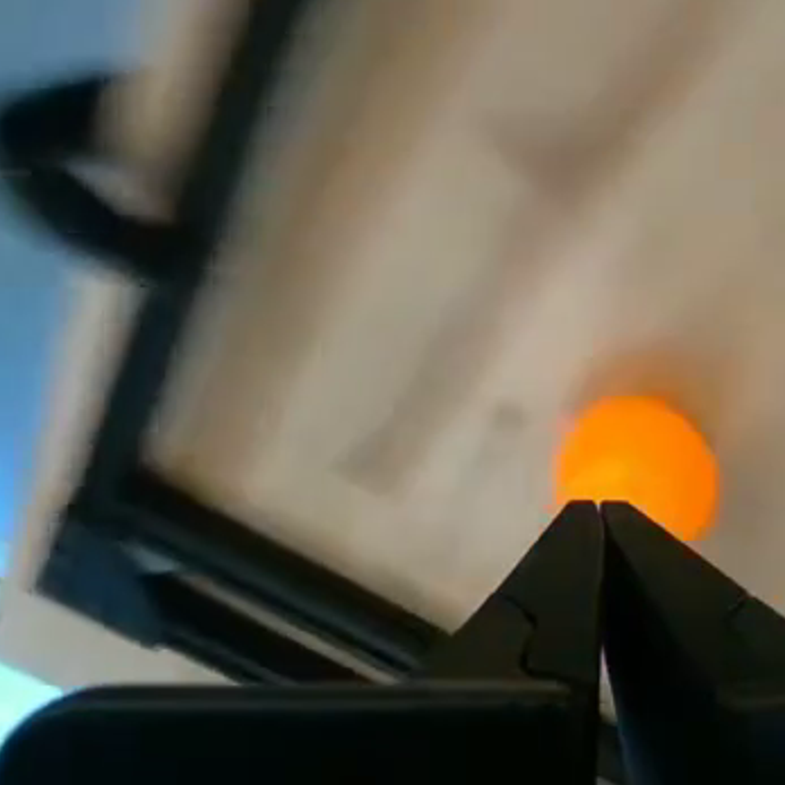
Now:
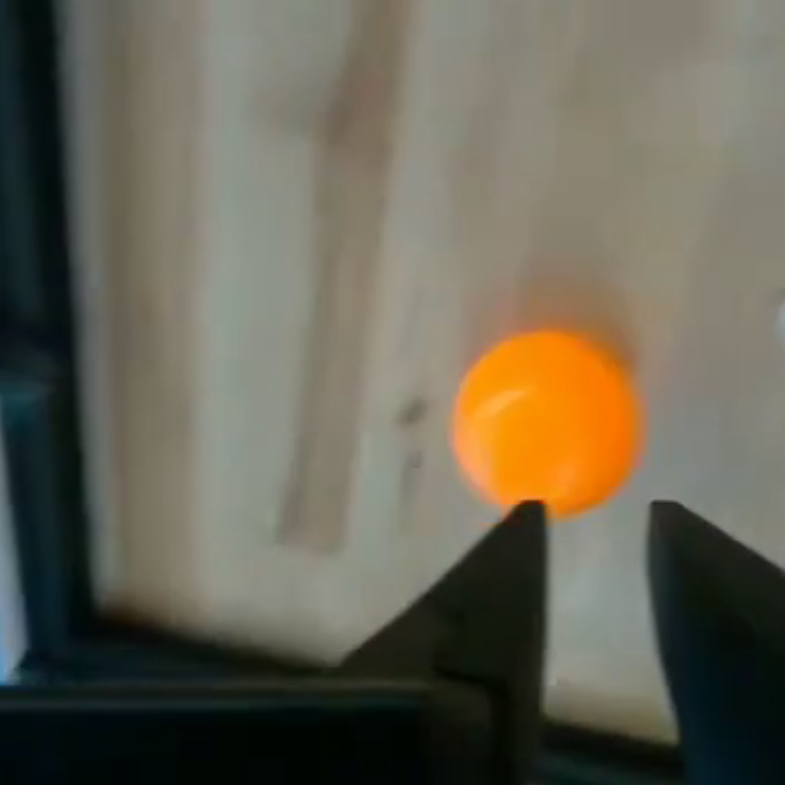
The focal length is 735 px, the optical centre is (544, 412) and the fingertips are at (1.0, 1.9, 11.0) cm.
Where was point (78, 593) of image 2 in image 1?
[135, 458]
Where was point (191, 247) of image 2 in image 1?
[372, 217]
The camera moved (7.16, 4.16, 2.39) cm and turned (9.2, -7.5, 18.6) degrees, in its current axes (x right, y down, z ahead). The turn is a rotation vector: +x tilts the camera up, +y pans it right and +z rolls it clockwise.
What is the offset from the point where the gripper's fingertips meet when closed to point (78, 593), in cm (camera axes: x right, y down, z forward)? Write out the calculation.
Same point in image 1: (135, 458)
Lens distortion: small
Without the rotation = (135, 458) rotated by (-9.2, 7.5, -18.6) degrees = (293, 682)
Disparity in x = 293 − 78 = 215 px
Pixels from centre = 293 − 544 = -251 px
Depth = (focal length × move right − pixels from centre × move ahead) / disparity = (735 × 7.16 − (-251) × 2.39) / 215 = (5262.6 − (-599.89)) / 215 = 5862.49 / 215 = 27.3 cm
Right of the camera ≈ -17.5 cm
Down from the camera ≈ 6.8 cm
Offset = (right, down, depth) − fingertips = (-17.5, 6.8, 27.3) − (1.0, 1.9, 11.0) = (-18.5, 4.9, 16.3) cm
If I closed now, would that point be between the fingertips? no
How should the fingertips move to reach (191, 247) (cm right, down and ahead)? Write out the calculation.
Same point in image 1: (372, 217)
Lens distortion: small
Without the rotation = (372, 217) rotated by (-9.2, 7.5, -18.6) degrees = (441, 387)
Disparity in x = 441 − 191 = 250 px
Pixels from centre = 441 − 544 = -103 px
Depth = (focal length × move right − pixels from centre × move ahead) / disparity = (735 × 7.16 − (-103) × 2.39) / 250 = (5262.6 − (-246.17)) / 250 = 5508.77 / 250 = 22.0 cm
Right of the camera = (x − centre x) × depth / focal length = (191 − 544) × 22.0 / 735 = -10.6 cm
Down from the camera = (y − centre y) × depth / focal length = (247 − 412) × 22.0 / 735 = -4.9 cm
Offset = (right, down, depth) − fingertips = (-10.6, -4.9, 22.0) − (1.0, 1.9, 11.0) = (-11.6, -6.8, 11.0) cm
If I closed now, would that point be between the fingertips? no
